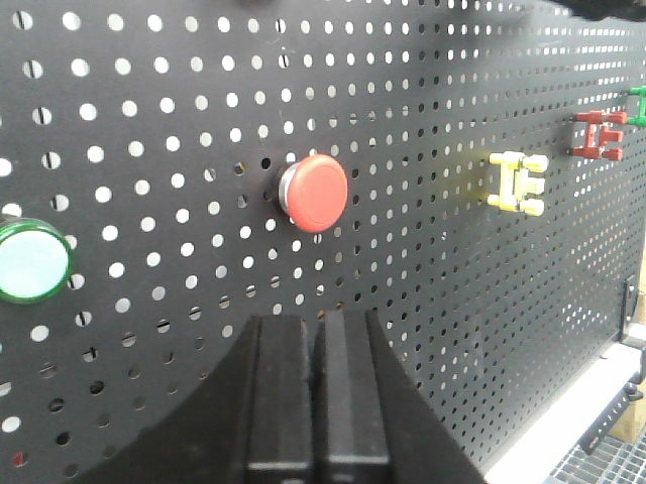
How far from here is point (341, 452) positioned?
7.0 cm

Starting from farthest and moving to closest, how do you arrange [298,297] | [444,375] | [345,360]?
[444,375]
[298,297]
[345,360]

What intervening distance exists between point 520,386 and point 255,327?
471 mm

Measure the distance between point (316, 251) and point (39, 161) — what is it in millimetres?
147

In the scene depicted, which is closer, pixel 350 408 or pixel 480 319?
pixel 350 408

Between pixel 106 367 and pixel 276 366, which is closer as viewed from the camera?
pixel 276 366

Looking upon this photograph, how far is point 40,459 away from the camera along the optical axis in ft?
0.658

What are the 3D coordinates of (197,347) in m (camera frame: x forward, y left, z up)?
(0.243, 0.055, -0.062)

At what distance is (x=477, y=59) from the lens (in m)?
0.356

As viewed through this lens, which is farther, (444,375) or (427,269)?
(444,375)

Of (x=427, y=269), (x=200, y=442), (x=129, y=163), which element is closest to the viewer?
(x=200, y=442)

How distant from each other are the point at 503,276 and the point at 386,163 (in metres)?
0.193

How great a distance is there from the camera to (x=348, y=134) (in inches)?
11.16

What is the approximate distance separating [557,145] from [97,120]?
415 millimetres

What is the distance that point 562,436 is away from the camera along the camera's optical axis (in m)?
0.538

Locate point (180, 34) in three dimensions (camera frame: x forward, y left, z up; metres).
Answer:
(0.209, 0.055, 0.077)

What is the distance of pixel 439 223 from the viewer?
35.8cm

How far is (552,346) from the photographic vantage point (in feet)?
1.750

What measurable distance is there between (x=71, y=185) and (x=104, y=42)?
5.6 cm

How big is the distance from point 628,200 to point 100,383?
0.643 metres

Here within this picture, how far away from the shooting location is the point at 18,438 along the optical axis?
0.194 meters

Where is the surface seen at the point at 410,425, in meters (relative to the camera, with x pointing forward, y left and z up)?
(0.074, -0.015, -0.031)

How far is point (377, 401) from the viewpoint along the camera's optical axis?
7.9 centimetres
